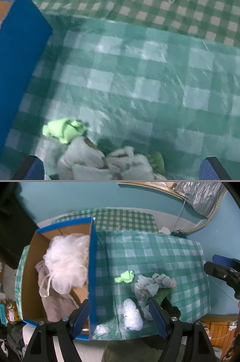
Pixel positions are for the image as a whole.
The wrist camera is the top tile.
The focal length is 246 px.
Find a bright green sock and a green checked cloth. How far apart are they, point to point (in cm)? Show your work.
Bright green sock: pixel (63, 130), depth: about 31.8 cm
Green checked cloth: pixel (230, 98), depth: about 31.8 cm
Difference in the image plane: about 23.2 cm
Depth difference = 31.8 - 31.8 = 0.0 cm
Distance = sqrt(difference in the image plane^2 + depth difference^2) = sqrt(23.2^2 + 0.0^2) = 23.2 cm
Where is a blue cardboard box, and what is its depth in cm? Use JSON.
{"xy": [0, 82], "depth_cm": 31.2}
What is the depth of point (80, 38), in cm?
39.0
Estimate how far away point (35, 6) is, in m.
0.342
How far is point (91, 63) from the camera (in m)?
0.373
